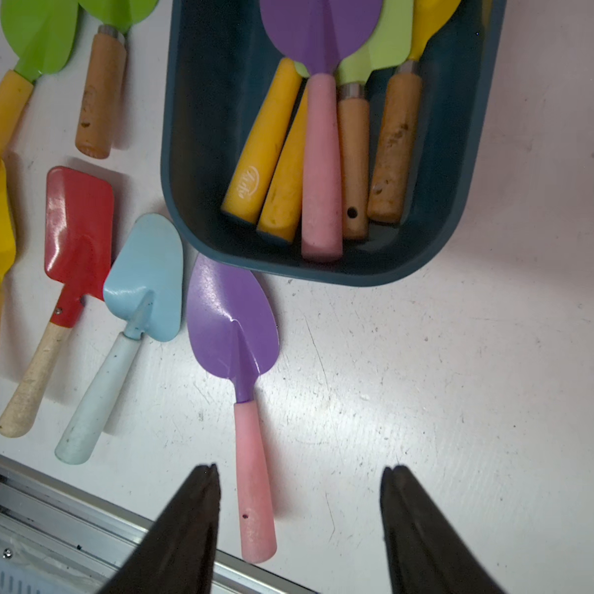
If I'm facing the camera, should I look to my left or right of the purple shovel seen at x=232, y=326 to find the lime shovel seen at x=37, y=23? Right.
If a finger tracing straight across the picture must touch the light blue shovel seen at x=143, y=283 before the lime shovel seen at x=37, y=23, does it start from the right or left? Right.
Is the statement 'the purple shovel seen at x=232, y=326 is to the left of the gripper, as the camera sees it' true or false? True.
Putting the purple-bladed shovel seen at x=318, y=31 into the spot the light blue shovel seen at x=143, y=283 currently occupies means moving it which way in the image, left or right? Left.
